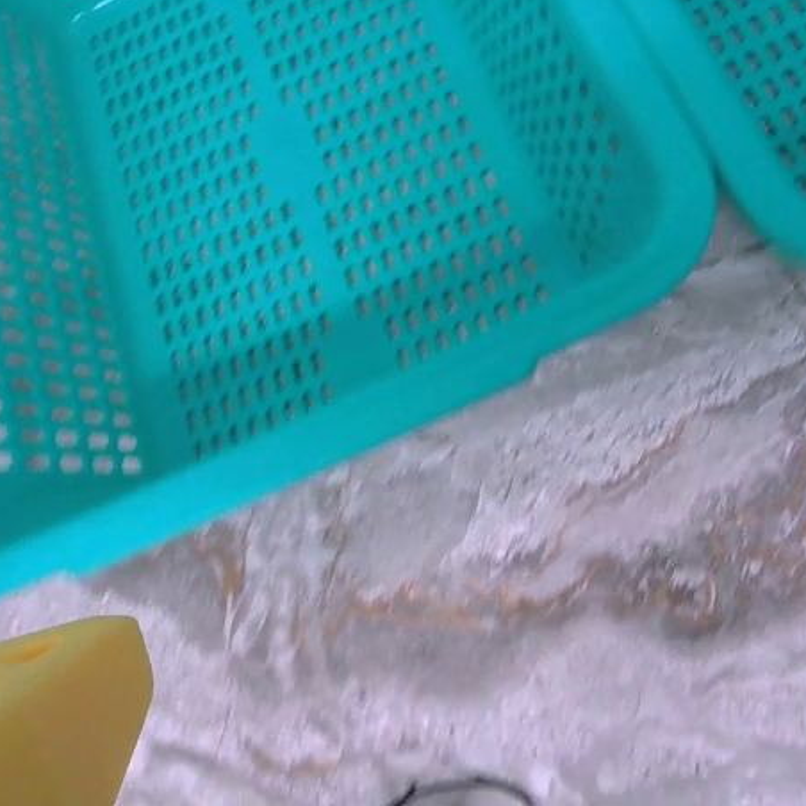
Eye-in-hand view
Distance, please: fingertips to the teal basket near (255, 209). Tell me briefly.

Looks like 27.8 cm.

